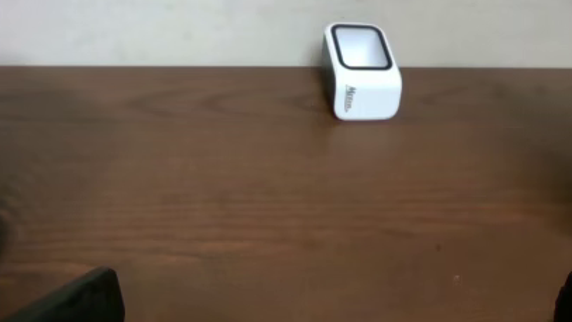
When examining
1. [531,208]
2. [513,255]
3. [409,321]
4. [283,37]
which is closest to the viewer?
[409,321]

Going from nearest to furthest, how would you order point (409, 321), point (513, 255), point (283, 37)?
1. point (409, 321)
2. point (513, 255)
3. point (283, 37)

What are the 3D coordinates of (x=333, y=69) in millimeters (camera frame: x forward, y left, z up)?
(567, -61, 115)

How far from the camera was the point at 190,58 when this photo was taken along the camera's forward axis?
0.663 meters

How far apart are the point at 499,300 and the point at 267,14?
46.5cm

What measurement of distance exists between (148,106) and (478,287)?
0.424 metres

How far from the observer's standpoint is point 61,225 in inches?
16.52

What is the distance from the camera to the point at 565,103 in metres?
0.683

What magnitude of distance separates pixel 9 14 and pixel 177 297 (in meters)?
0.449

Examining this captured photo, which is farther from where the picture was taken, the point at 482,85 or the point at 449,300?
the point at 482,85

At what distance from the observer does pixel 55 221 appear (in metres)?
0.423

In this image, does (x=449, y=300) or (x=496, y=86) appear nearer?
(x=449, y=300)

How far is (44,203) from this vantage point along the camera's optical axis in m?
0.439

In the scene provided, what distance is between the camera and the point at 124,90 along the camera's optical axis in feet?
1.976

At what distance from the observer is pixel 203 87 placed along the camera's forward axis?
0.622 m

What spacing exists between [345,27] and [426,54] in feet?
0.611

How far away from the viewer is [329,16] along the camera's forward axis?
2.143 feet

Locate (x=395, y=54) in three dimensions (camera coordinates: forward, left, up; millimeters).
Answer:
(707, -175, 170)

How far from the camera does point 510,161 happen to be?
0.546 meters

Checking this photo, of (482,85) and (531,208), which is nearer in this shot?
(531,208)

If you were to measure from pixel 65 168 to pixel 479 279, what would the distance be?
413 millimetres

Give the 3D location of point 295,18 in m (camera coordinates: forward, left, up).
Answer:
(0.648, -0.015, 0.204)

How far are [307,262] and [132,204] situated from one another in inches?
6.81
